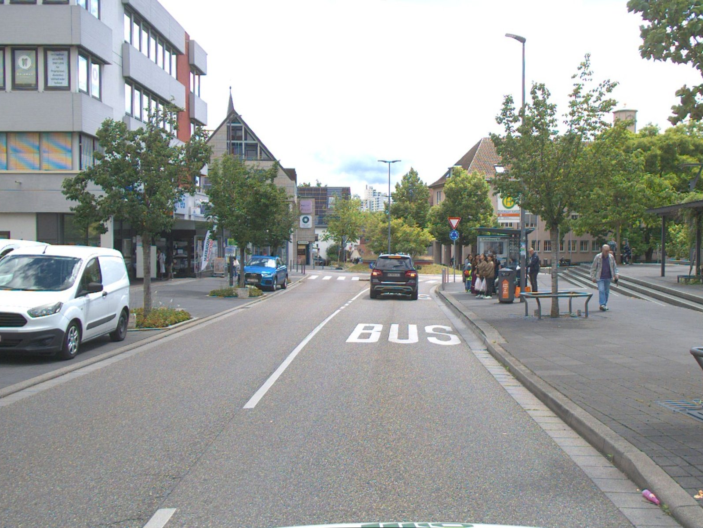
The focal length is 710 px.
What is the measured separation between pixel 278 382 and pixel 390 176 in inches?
1793

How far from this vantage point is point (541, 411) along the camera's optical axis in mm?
7366

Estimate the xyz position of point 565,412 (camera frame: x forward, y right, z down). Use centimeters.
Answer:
(728, 222, 146)

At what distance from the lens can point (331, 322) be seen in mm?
18012

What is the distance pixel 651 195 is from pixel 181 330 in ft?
108

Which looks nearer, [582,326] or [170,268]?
[582,326]

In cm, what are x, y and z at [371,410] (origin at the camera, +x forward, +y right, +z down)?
(738, 21, 145)

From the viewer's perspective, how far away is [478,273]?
2588 centimetres

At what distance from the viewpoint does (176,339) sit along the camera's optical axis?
14.7m

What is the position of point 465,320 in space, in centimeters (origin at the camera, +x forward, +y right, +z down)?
(1808, 293, 138)

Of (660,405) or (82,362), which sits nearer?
(660,405)

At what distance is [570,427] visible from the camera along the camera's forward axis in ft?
22.0

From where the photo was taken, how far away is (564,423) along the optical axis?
6891 millimetres

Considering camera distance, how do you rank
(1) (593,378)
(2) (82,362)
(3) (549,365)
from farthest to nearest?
(2) (82,362) > (3) (549,365) > (1) (593,378)

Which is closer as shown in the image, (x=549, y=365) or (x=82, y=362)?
(x=549, y=365)

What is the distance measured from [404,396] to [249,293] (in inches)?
855

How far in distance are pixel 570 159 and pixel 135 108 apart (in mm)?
29240

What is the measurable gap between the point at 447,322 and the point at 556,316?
2792 mm

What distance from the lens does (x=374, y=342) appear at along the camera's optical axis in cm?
1364

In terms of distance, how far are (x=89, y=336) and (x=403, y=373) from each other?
5399 mm

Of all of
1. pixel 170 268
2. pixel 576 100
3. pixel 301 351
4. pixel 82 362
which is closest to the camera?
pixel 82 362

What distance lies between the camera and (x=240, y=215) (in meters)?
28.2

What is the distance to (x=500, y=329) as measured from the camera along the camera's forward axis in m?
14.4
